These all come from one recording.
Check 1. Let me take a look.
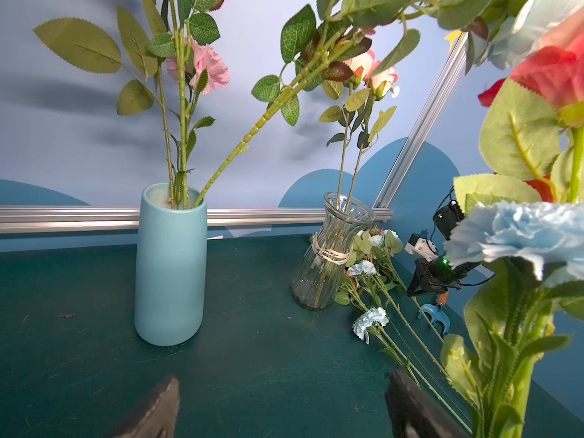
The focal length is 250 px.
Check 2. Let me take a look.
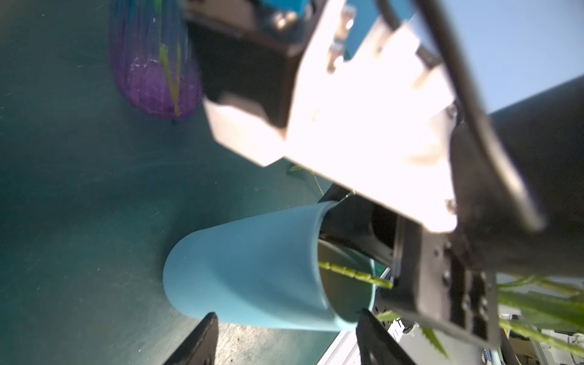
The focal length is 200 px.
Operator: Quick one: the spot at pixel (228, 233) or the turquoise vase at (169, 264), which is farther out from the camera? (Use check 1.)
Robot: spot at pixel (228, 233)
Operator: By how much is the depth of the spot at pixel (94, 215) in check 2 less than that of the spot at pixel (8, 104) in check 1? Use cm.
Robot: 9.8
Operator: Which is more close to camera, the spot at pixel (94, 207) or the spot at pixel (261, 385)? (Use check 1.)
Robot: spot at pixel (261, 385)
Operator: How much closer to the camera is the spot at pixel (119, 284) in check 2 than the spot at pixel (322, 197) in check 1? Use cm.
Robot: 49.0
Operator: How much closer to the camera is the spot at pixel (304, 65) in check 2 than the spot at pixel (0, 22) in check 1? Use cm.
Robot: 24.6
